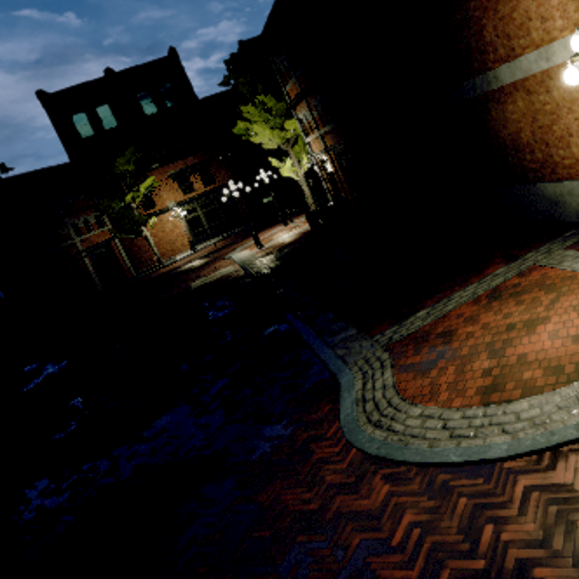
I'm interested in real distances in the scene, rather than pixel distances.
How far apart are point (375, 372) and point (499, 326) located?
1.94 metres

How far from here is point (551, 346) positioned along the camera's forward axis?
6.74 m

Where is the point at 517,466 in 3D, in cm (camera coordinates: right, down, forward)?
(216, 165, 523)

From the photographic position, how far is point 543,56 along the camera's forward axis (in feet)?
30.1

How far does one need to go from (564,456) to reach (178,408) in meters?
7.87

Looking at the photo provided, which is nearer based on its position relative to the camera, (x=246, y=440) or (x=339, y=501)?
(x=339, y=501)

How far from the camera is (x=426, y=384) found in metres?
7.50

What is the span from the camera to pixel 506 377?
263 inches

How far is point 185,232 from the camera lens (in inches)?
1770

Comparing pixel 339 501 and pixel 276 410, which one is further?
pixel 276 410

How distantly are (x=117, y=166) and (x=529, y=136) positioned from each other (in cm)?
3669

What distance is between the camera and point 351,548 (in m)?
5.43

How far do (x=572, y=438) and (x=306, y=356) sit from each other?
245 inches

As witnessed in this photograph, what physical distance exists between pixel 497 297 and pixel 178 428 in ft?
19.3

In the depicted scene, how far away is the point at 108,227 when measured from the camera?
46.0 metres

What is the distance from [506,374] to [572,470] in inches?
79.8

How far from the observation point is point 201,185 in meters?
47.5

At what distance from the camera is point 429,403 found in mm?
7019

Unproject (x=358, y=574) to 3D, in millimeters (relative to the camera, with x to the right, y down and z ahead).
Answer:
(630, 2386, 5088)

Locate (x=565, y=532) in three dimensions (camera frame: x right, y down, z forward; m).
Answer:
(2.15, 1.87, 4.30)
